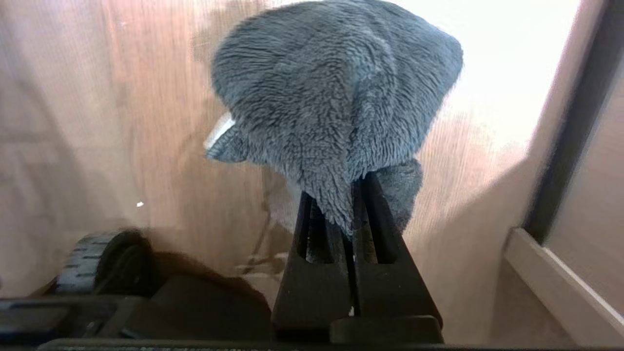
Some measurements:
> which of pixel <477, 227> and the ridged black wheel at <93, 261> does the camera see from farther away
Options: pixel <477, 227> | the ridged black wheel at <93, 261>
pixel <477, 227>
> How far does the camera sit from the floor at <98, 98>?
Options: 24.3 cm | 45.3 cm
45.3 cm
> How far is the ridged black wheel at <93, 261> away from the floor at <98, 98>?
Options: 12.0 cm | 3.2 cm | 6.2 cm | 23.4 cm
23.4 cm
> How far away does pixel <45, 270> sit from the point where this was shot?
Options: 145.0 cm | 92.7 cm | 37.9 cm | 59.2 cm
59.2 cm
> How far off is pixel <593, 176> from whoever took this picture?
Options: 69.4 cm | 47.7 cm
47.7 cm
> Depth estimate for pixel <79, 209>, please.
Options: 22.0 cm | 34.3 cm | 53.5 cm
53.5 cm
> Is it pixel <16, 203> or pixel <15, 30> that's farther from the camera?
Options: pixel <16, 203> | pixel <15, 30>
pixel <16, 203>
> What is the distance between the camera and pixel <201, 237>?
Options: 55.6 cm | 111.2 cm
55.6 cm
